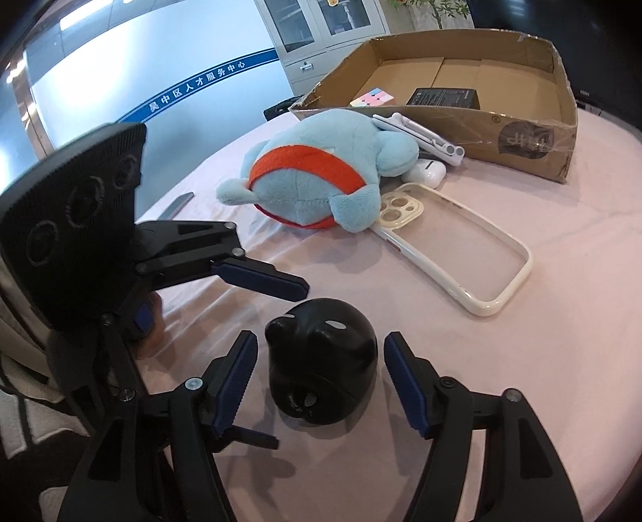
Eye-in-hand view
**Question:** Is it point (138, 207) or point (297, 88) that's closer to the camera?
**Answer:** point (138, 207)

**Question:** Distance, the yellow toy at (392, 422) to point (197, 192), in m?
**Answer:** This image doesn't seem to have a yellow toy in it.

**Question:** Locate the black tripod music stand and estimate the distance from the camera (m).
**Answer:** I can't find the black tripod music stand in this picture.

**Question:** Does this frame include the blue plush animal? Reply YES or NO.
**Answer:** YES

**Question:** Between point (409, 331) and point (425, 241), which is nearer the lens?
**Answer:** point (409, 331)

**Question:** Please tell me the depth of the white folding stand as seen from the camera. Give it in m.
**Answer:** roughly 0.224 m

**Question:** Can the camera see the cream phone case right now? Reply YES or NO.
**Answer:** YES

